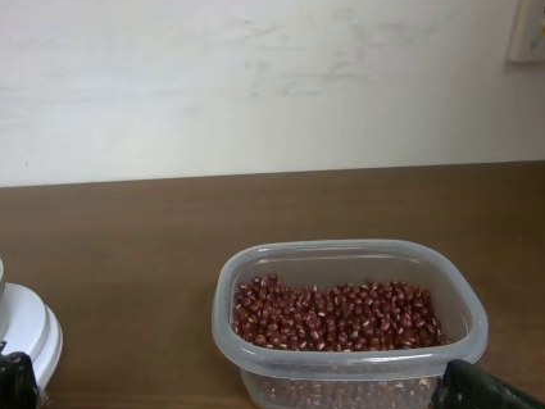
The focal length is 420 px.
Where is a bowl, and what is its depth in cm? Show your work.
Pixel: (371, 383)
Edge pixels: (212, 328), (487, 328)
Size in the image = 487 - 212 = 275 px
True size ≈ 15.7 cm
Depth = focal length * true size / size in the image = 420 * 15.7 / 275 = 24.0 cm
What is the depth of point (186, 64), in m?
0.56
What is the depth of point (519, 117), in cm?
57.6
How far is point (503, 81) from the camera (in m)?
0.55
